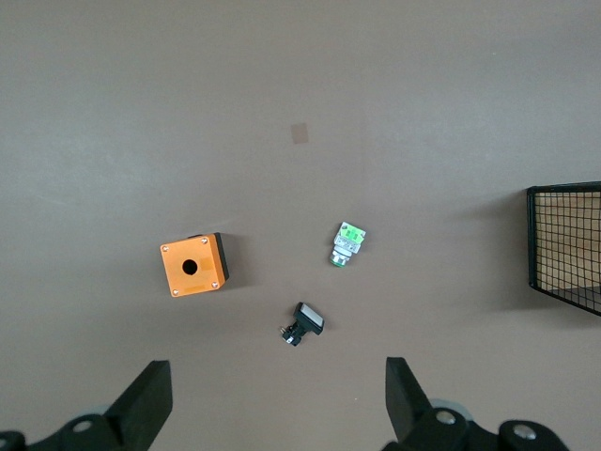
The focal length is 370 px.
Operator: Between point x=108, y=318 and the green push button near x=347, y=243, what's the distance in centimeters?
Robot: about 40.4cm
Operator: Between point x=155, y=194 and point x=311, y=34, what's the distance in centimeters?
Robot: about 33.9cm
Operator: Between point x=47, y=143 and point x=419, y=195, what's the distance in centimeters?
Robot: about 58.2cm
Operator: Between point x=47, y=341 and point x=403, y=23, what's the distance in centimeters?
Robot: about 75.0cm
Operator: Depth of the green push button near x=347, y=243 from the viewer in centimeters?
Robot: about 53.8cm
